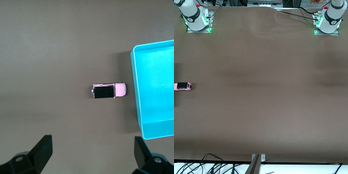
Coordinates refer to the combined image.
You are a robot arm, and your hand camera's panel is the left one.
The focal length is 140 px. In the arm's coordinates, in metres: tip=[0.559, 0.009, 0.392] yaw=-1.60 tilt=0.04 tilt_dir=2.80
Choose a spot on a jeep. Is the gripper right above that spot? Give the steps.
Jeep: at (109, 91)
Where the gripper would land: (101, 89)
Gap right in the picture ≈ 0.029 m
Gap up in the picture ≈ -0.007 m
Picture right, in the arm's axes = (cos(yaw), sin(yaw)) = (cos(-1.60), sin(-1.60)) = (-0.029, -1.000)
Picture up, in the arm's axes = (-sin(yaw), cos(yaw)) = (1.000, -0.029)
Move = gap right × picture right + gap up × picture up = 0.029 × (-0.029, -1.000) + (-0.007) × (1.000, -0.029) = (-0.008, -0.029) m
Target = tip + move = (0.559, 0.009) + (-0.008, -0.029) = (0.551, -0.020) m
Length of the move = √((-0.008)² + (-0.029)²) = 0.030 m
Lined up (within 0.02 m)? 0.030 ≥ 0.02, so no
